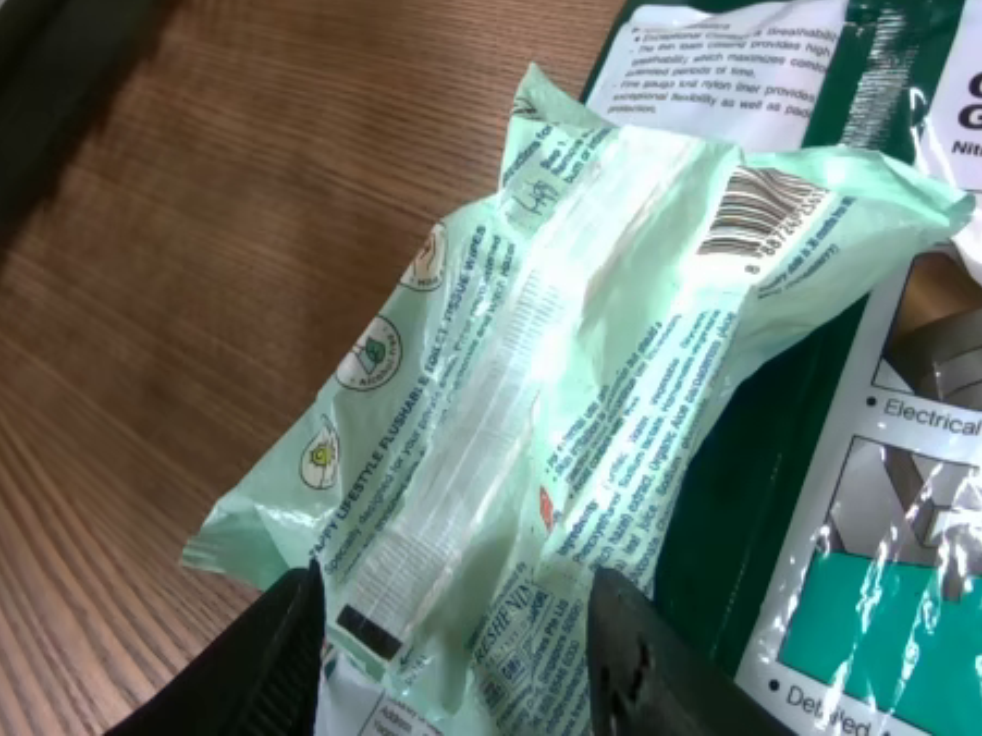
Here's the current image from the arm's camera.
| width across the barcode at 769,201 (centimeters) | 1.1 |
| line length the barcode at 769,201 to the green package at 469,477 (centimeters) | 5.9 |
